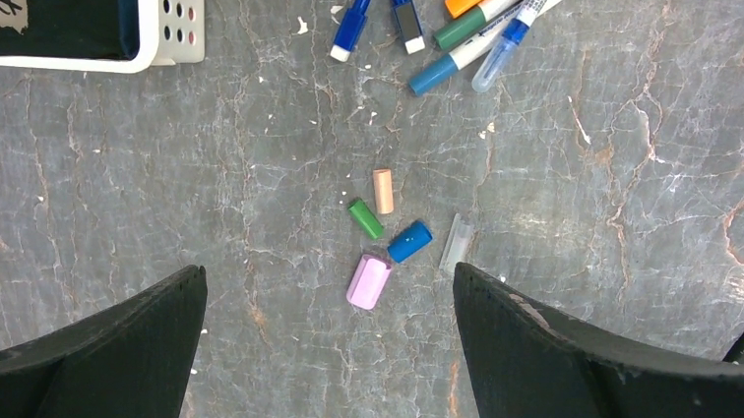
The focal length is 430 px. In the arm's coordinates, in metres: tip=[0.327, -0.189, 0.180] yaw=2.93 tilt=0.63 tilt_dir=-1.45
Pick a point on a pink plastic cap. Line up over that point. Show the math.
Pink plastic cap: at (371, 275)
Spot straight below the gripper: (384, 182)
Gap right in the image ≈ -0.007 m
Gap up in the image ≈ -0.069 m
Image right, in the arm's axes = (cos(yaw), sin(yaw)) = (cos(2.93), sin(2.93)) = (-0.978, 0.210)
Image up, in the arm's axes = (-sin(yaw), cos(yaw)) = (-0.210, -0.978)
Move = gap right · image right + gap up · image up = -0.007 · (-0.978, 0.210) + (-0.069) · (-0.210, -0.978) = (0.021, 0.066) m
Target = tip + move = (0.327, -0.189) + (0.021, 0.066) = (0.348, -0.123) m
Length of the move = √(0.021² + 0.066²) = 0.069 m
Lined up already (within 0.02 m)? 0.069 ≥ 0.02, so no
